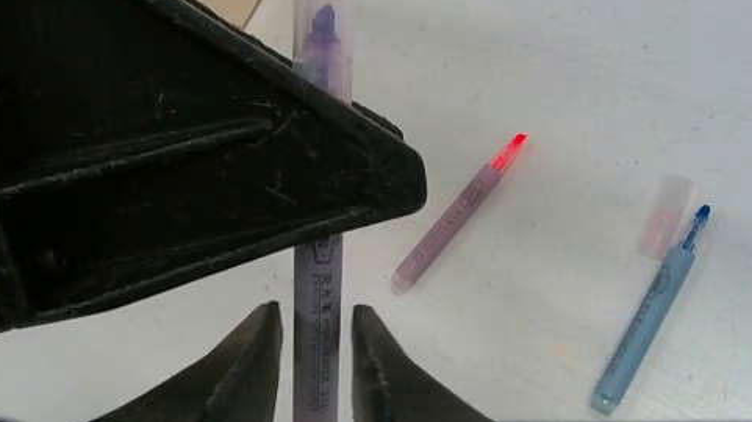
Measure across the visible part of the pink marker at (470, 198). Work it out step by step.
True size ≈ 10.9 cm
Opposite edges: (394, 290), (523, 135)
Size in the image = √((523 − 394)² + (290 − 135)²) = 202 px
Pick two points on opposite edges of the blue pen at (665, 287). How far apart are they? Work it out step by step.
True size ≈ 10.6 cm
Opposite edges: (599, 411), (709, 206)
Size in the image = √((709 − 599)² + (411 − 206)²) = 233 px
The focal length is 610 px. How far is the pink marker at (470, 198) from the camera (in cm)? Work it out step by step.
Depth = focal length × true size ÷ size in the image = 610 × 10.9 ÷ 202 = 32.9 cm
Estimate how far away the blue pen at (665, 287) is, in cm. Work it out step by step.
Depth = focal length × true size ÷ size in the image = 610 × 10.6 ÷ 233 = 27.8 cm
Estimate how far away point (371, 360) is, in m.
0.107
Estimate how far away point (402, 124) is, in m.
0.374
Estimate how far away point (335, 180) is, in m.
0.122
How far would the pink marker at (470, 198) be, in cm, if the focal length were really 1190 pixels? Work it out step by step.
Depth = focal length × true size ÷ size in the image = 1190 × 10.9 ÷ 202 = 64.2 cm
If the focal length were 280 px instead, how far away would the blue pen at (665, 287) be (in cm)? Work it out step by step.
Depth = focal length × true size ÷ size in the image = 280 × 10.6 ÷ 233 = 12.7 cm
